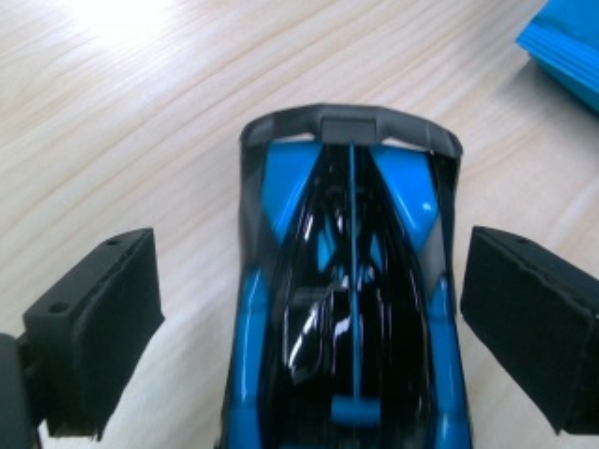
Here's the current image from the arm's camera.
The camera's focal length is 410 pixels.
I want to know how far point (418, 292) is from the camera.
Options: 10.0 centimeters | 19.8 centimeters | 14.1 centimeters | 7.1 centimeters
10.0 centimeters
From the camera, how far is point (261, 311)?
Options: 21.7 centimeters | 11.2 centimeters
11.2 centimeters
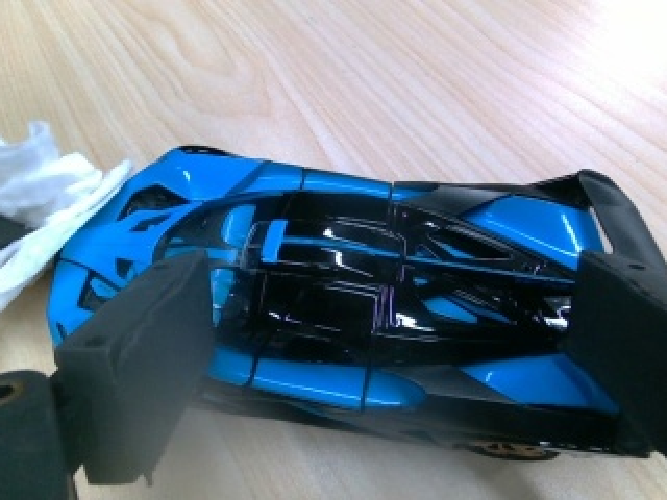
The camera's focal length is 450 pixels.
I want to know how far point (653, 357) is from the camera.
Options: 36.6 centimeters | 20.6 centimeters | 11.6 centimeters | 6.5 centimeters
6.5 centimeters
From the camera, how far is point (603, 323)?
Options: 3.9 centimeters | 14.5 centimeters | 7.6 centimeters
7.6 centimeters
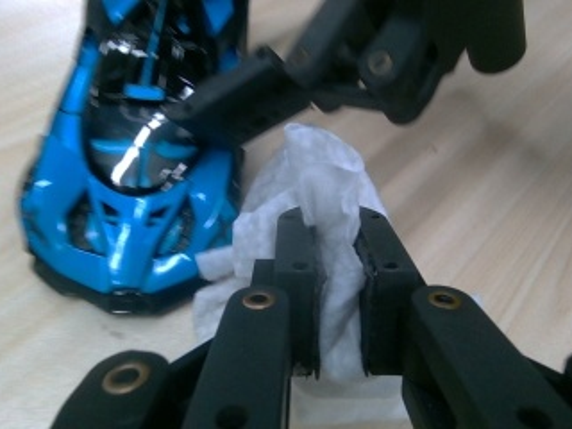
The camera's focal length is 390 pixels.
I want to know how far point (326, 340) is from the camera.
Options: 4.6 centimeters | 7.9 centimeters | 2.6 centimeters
7.9 centimeters
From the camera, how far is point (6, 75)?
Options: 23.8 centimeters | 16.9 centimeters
16.9 centimeters
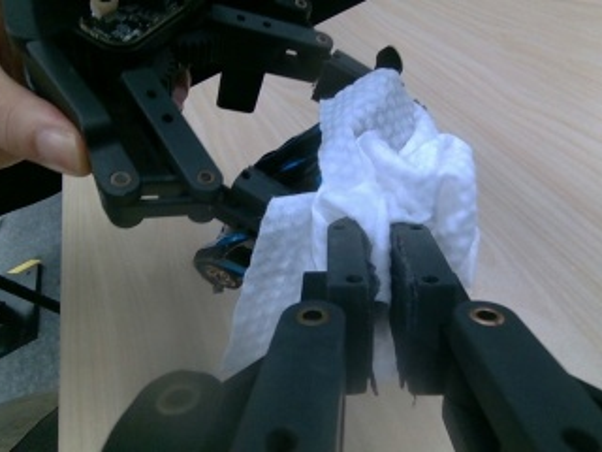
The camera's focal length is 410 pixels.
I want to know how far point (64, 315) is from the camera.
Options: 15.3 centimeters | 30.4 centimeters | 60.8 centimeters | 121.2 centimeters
30.4 centimeters
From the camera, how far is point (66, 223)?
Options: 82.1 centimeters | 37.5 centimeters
37.5 centimeters
